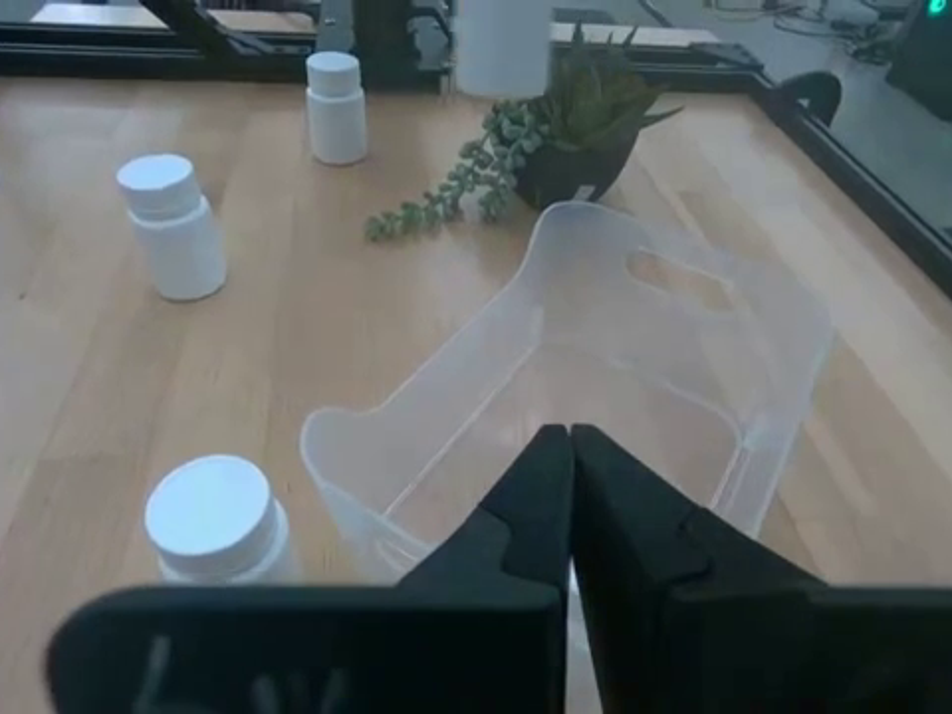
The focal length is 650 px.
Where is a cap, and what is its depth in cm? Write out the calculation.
Position in the image: (209, 504)
Opposite edges: (186, 465), (239, 572)
Apparent size = √((239 − 186)² + (572 − 465)²) = 119 px
Physical size ≈ 3.8 cm
Distance = focal length × physical size ÷ apparent size = 650 × 3.8 ÷ 119 = 20.8 cm
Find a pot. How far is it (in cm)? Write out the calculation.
Position in the image: (562, 175)
Opposite edges: (517, 180), (623, 166)
Apparent size = √((623 − 517)² + (180 − 166)²) = 107 px
Physical size ≈ 7.3 cm
Distance = focal length × physical size ÷ apparent size = 650 × 7.3 ÷ 107 = 44.3 cm
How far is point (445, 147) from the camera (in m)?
0.519
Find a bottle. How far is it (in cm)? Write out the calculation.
Position in the image: (169, 209)
Opposite edges: (149, 156), (201, 297)
Apparent size = √((201 − 149)² + (297 − 156)²) = 150 px
Physical size ≈ 7.8 cm
Distance = focal length × physical size ÷ apparent size = 650 × 7.8 ÷ 150 = 33.8 cm
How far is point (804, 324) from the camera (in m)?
0.288
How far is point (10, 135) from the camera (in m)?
0.473
